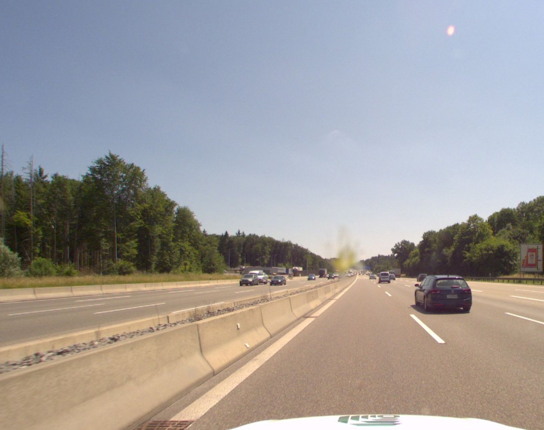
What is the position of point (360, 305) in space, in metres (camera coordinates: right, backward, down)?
(4.45, -18.03, 4.39)

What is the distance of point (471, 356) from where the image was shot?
5.95m

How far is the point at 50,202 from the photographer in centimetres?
8859

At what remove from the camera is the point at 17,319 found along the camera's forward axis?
1723 cm

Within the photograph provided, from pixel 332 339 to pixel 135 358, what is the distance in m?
5.20

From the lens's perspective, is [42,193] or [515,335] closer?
[515,335]

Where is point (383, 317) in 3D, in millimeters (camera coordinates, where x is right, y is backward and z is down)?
(3957, -12644, 3523)

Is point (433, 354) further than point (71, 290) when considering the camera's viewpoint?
No

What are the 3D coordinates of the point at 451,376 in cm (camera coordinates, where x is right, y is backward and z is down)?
(261, -487, 230)

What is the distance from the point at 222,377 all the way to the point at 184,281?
5859 centimetres

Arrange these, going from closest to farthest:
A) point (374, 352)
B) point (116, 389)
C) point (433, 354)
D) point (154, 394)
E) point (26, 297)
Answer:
point (116, 389), point (154, 394), point (433, 354), point (374, 352), point (26, 297)

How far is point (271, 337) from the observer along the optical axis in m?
9.20

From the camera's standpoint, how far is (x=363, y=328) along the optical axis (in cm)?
1000

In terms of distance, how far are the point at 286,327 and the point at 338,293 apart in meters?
20.6

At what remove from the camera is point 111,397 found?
13.2ft

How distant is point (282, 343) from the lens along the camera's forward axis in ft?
27.6

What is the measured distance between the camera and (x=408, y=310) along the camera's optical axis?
14.5 meters

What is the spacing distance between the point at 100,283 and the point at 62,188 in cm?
4888

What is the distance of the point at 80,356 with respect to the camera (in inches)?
175

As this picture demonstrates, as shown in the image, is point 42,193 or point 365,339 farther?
point 42,193

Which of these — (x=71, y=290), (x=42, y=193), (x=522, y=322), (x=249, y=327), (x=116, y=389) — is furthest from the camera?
(x=42, y=193)

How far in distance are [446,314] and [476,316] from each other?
3.55 ft

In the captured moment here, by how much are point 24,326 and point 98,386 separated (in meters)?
12.5
